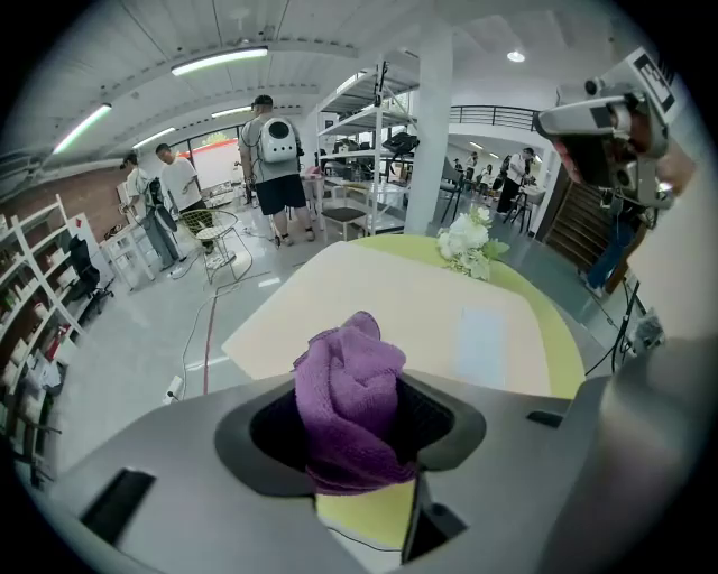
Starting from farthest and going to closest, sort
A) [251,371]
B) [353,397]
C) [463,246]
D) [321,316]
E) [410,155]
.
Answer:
[410,155], [463,246], [321,316], [251,371], [353,397]

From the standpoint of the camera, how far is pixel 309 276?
0.215m

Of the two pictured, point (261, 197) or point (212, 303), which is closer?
point (212, 303)

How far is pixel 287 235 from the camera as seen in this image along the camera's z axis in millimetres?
1924

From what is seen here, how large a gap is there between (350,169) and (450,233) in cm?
221.5

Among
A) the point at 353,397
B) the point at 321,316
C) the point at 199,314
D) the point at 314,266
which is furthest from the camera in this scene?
the point at 199,314

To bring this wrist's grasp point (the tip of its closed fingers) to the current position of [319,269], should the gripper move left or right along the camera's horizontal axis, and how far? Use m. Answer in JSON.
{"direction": "left", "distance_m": 0.056}

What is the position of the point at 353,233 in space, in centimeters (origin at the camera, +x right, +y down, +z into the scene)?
(-0.7, -69.2, 213.6)

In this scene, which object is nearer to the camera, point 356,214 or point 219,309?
point 219,309

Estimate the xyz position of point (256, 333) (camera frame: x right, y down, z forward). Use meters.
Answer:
(-0.099, 0.047, 0.153)

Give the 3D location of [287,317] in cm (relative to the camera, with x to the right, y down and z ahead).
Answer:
(-7.0, 3.3, 16.9)

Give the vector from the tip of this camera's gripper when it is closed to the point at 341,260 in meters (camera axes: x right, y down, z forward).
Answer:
(-0.027, -0.092, 0.133)

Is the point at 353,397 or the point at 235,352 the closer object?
the point at 353,397

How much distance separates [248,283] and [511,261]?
244.7 cm

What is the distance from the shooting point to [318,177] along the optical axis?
5.981 feet

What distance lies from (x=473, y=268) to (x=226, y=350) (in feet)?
1.392

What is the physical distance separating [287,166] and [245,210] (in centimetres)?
293.8

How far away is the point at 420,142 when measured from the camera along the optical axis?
50.74 inches

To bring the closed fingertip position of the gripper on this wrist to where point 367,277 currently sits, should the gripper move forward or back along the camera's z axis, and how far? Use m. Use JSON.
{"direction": "forward", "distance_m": 0.111}

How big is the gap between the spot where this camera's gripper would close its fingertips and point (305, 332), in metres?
0.075

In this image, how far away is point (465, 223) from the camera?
28.3 centimetres

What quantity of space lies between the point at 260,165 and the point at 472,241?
1765 millimetres

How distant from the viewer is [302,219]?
1.921 m

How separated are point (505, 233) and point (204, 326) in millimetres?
3479

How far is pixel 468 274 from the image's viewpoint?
1.039 feet

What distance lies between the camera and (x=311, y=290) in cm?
19.8

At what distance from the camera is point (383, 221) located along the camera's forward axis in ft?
7.028
